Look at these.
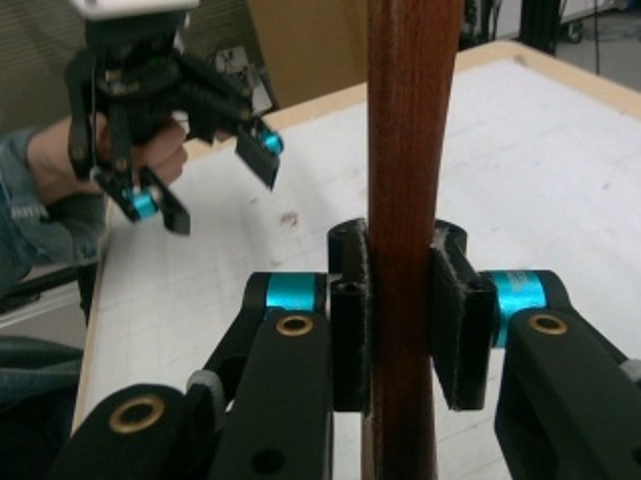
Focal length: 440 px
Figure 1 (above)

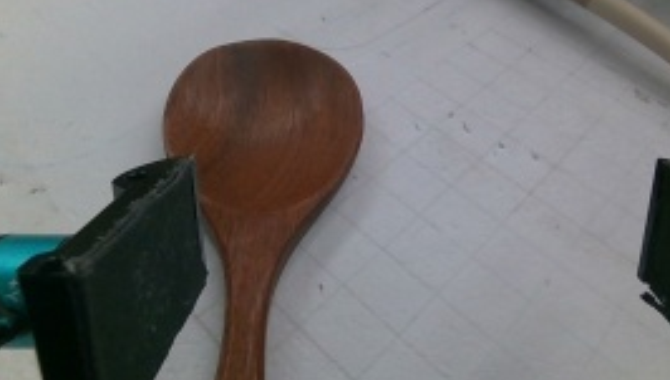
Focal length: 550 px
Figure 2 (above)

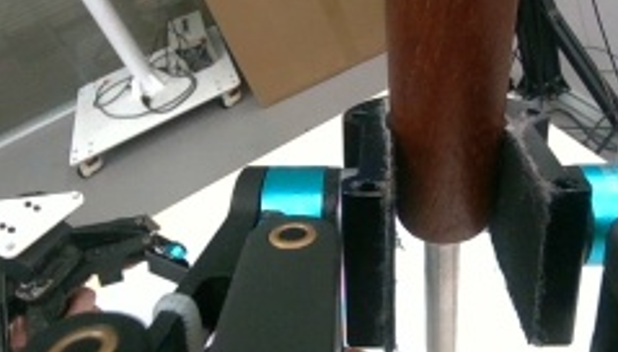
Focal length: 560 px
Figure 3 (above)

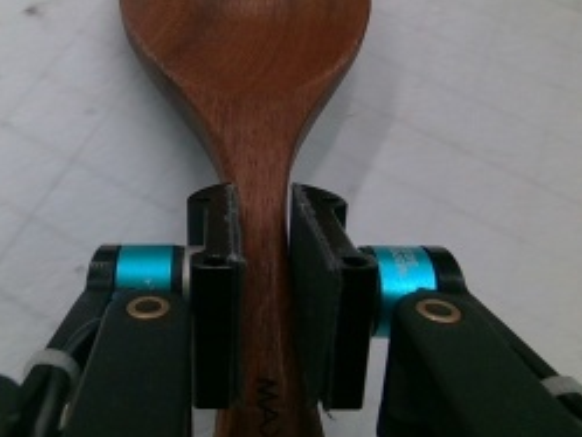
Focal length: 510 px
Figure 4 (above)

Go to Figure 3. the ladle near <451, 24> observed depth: 0.076 m
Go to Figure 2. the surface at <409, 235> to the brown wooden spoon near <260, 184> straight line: 0.055 m
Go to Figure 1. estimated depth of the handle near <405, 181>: 0.081 m
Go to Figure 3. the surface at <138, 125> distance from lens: 2.149 m
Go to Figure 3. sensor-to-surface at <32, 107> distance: 2.614 m
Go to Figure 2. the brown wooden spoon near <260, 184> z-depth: 0.192 m
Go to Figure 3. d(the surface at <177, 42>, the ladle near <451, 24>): 2.357 m
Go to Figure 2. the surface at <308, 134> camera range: 0.210 m
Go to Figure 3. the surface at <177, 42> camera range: 2.309 m
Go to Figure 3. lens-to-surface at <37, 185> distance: 2.257 m
